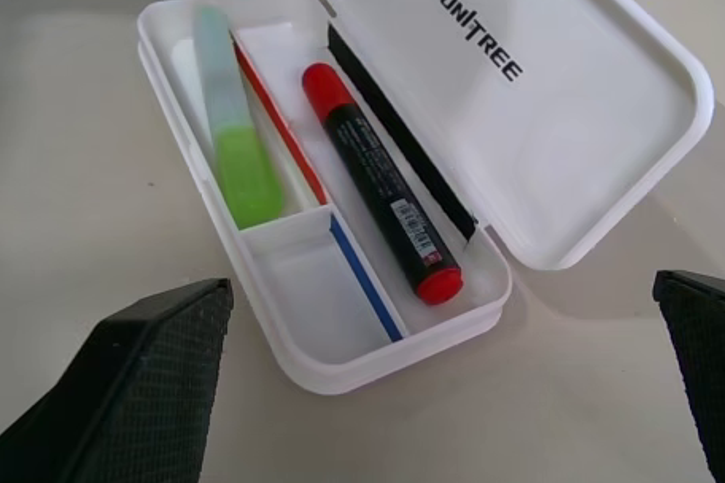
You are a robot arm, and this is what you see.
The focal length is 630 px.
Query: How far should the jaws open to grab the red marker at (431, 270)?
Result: ~0.7 inches
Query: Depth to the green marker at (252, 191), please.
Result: ~9.0 inches
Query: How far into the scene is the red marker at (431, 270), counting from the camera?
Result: ~8.6 inches
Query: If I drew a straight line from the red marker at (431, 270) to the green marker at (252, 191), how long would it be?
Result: ~2.8 inches
